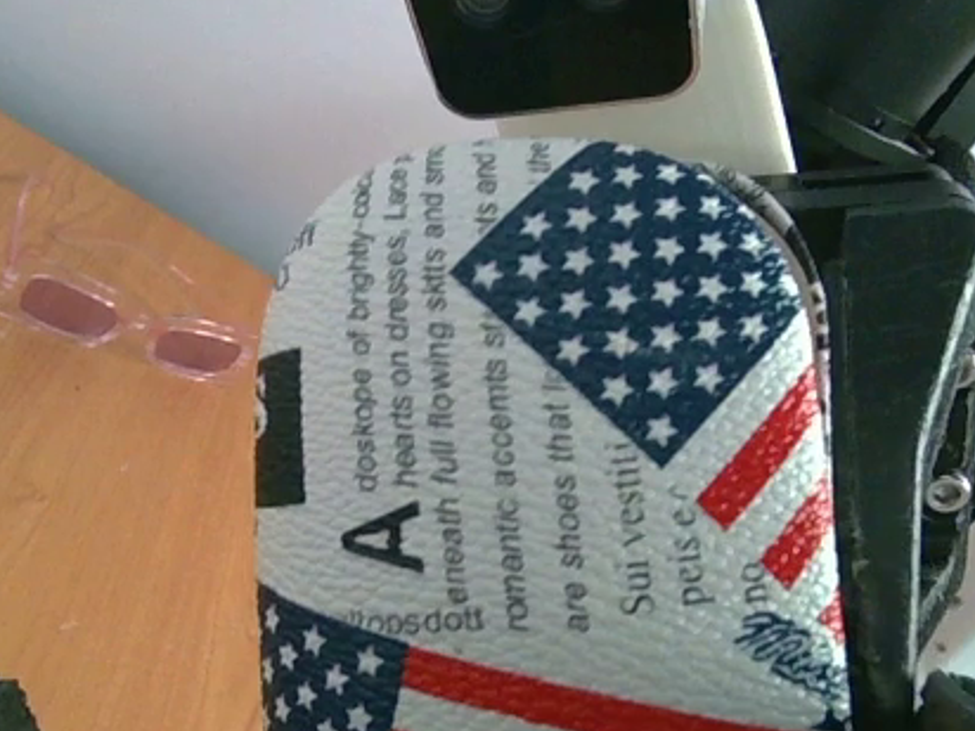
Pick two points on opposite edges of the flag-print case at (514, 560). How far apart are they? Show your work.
True span ≈ 5.4 cm
Edges: (259, 573), (831, 544)
Span in pixels = √((831 - 259)² + (573 - 544)²) = 573 px
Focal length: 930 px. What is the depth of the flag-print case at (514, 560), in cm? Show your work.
Distance = focal length × true span / span in pixels = 930 × 5.4 / 573 = 8.8 cm
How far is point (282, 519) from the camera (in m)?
0.091
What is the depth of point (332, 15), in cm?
64.1
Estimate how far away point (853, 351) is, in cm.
11.4
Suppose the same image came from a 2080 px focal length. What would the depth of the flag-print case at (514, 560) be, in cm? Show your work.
Distance = focal length × true span / span in pixels = 2080 × 5.4 / 573 = 19.6 cm
